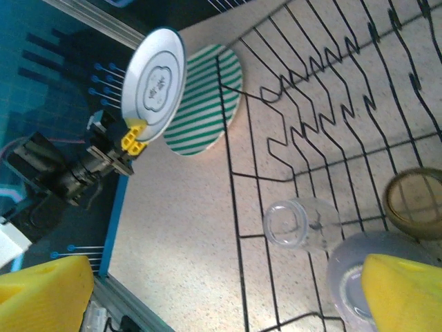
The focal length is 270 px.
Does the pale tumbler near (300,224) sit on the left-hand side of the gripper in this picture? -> no
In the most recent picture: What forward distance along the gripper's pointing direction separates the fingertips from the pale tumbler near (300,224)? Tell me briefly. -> Estimated 0.170 m.
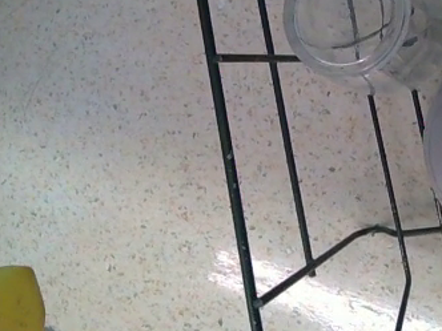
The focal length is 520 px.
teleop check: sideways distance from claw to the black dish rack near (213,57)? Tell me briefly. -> About 0.037 m left, I think.
